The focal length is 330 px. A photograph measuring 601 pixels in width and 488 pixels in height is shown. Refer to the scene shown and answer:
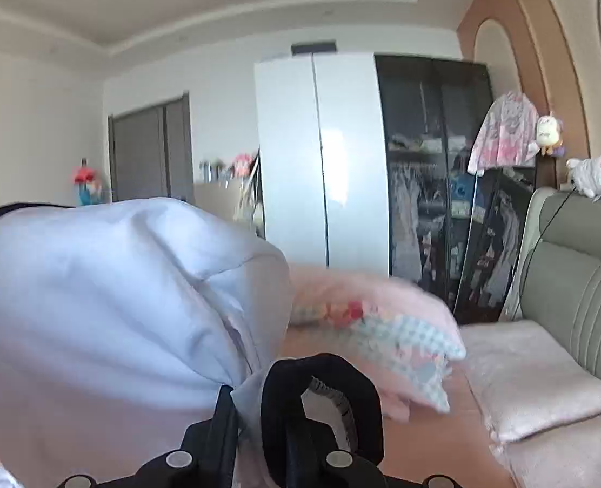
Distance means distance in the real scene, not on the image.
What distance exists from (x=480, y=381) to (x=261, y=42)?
2.43 metres

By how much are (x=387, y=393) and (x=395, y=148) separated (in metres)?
1.49

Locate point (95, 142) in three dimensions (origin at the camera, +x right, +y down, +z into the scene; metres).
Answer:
(-1.690, -0.961, 2.382)

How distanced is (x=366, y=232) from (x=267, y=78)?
109.6 centimetres

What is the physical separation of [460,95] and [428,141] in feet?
1.27

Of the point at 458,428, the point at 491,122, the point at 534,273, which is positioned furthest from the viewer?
the point at 491,122

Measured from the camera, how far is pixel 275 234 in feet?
6.38

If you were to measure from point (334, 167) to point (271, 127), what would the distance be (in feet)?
1.44

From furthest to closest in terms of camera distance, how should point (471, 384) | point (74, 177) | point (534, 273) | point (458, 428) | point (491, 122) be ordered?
point (74, 177)
point (491, 122)
point (534, 273)
point (471, 384)
point (458, 428)

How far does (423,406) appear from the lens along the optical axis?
681 mm

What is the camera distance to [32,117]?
5.553 feet

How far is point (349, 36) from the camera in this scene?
1.99 m

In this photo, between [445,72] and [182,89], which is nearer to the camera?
[445,72]

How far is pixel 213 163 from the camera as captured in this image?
2.23 m

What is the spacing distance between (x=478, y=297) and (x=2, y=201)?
3.02 meters

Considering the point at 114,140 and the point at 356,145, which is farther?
the point at 114,140

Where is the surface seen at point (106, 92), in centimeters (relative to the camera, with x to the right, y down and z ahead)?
(-164.2, -146.7, 241.6)

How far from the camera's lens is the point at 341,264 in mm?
1887

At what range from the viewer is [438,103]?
1.73 metres

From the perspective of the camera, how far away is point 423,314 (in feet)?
2.33

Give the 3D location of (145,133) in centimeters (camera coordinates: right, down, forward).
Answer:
(-120.4, -95.0, 240.6)

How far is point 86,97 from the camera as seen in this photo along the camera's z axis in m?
2.24

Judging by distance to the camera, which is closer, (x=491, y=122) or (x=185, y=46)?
(x=491, y=122)
